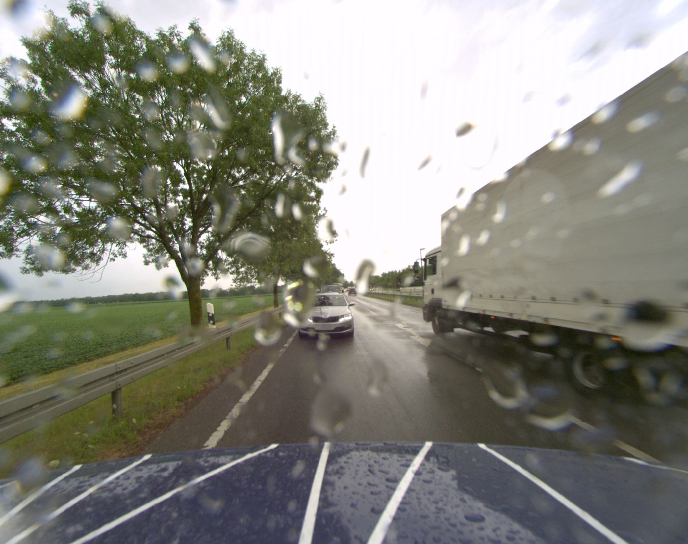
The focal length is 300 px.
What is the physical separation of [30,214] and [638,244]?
12.3 metres

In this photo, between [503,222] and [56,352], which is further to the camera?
[56,352]

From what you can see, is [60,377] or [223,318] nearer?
[60,377]

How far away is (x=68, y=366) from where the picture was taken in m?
12.5

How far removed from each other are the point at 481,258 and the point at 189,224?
616 inches

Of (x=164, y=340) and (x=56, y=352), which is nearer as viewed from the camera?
(x=56, y=352)

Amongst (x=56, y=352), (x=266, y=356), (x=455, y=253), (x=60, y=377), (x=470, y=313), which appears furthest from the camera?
(x=56, y=352)

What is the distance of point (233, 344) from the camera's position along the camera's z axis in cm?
910

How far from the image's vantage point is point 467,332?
6746mm

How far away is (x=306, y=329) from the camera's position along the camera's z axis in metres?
8.79

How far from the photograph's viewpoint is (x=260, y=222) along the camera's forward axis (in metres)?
15.8

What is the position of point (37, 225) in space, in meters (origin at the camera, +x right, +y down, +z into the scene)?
(-9.86, -1.51, 9.25)

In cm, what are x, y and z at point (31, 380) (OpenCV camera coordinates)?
(-1184, 410, 1046)

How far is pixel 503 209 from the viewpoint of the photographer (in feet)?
17.7

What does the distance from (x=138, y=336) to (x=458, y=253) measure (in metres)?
20.5

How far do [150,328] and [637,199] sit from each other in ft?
90.6

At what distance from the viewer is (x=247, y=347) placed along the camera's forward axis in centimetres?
790

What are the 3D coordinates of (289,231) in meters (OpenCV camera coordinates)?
(-3.19, -2.30, 17.32)

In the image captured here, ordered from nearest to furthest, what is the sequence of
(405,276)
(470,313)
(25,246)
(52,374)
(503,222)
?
1. (503,222)
2. (470,313)
3. (25,246)
4. (52,374)
5. (405,276)

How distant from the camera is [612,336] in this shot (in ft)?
10.8

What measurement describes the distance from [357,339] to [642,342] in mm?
7166

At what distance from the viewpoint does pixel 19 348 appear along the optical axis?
629 inches

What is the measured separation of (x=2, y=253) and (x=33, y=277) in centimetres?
326
